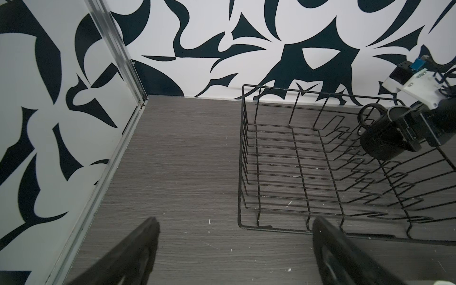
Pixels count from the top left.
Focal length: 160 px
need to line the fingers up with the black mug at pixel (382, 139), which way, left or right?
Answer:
With the gripper as reference, the black mug at pixel (382, 139) sits to the right.
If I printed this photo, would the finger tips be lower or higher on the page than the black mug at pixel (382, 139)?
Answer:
In the photo, the finger tips appear lower than the black mug at pixel (382, 139).
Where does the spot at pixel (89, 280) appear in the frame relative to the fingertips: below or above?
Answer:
In the frame, the spot at pixel (89, 280) is below the fingertips.
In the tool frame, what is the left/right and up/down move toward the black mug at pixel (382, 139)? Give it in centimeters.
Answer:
The alignment correction needed for the black mug at pixel (382, 139) in the gripper's frame is 29.6 centimeters to the right and 5.7 centimeters down.
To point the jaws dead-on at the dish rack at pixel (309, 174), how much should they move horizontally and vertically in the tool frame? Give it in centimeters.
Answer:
To center the dish rack at pixel (309, 174) on the tool axis, the gripper moves 20.2 centimeters to the right and 18.2 centimeters down.
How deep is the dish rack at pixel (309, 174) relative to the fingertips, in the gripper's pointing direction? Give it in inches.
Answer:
The approach-axis offset between the TCP and the dish rack at pixel (309, 174) is 10.5 inches.
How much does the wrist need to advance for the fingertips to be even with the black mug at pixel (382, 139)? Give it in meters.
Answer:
Counting only the direction the gripper points, the black mug at pixel (382, 139) is ahead of the jaw tips by 0.215 meters.
